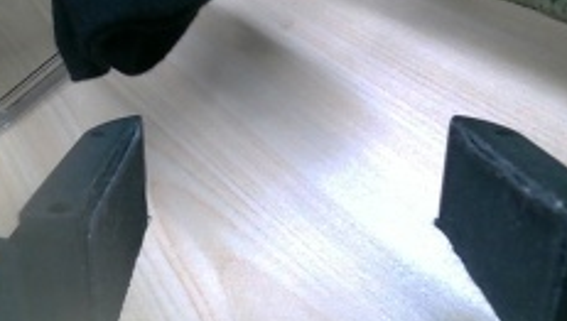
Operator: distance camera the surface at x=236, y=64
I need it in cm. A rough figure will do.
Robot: 21 cm.
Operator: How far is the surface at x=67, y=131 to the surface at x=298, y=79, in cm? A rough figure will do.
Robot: 10 cm.
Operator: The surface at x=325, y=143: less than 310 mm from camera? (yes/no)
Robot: Yes.
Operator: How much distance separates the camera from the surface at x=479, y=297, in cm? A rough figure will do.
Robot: 14 cm.
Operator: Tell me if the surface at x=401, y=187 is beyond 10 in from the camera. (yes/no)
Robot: No.
